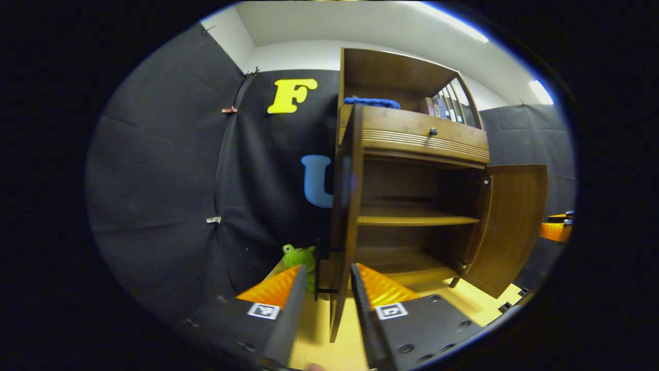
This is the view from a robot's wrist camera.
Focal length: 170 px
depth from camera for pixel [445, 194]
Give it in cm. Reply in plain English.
The camera sees pixel [445, 194] at a depth of 66.4 cm.
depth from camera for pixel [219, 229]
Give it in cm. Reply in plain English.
The camera sees pixel [219, 229] at a depth of 78.4 cm.
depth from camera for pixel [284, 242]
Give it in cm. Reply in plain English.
The camera sees pixel [284, 242] at a depth of 90.8 cm.
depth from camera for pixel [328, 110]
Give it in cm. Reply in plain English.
The camera sees pixel [328, 110] at a depth of 85.8 cm.
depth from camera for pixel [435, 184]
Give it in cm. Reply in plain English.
The camera sees pixel [435, 184] at a depth of 74.6 cm.
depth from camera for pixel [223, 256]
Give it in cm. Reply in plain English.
The camera sees pixel [223, 256] at a depth of 79.0 cm.
